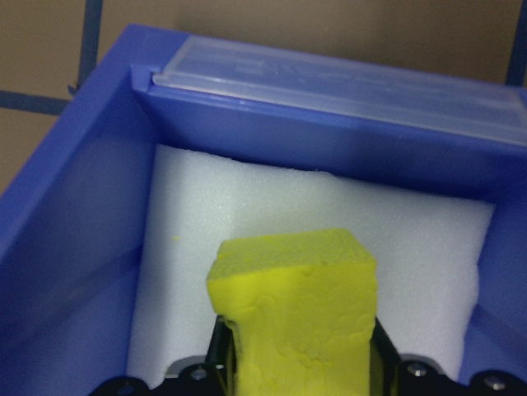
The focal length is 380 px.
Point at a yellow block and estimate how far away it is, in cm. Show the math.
Pixel: (295, 294)
Endpoints: (216, 312), (375, 312)
Size in pixels = 375 - 216 = 159 px
Real size: about 5.5 cm
Depth = focal length * real size / size in pixels = 380 * 5.5 / 159 = 13.1 cm
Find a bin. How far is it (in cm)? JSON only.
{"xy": [425, 132], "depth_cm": 16.1}
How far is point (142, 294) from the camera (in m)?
0.208
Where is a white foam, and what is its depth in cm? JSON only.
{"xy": [209, 200], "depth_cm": 20.3}
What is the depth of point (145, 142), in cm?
18.8
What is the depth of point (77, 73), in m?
0.229
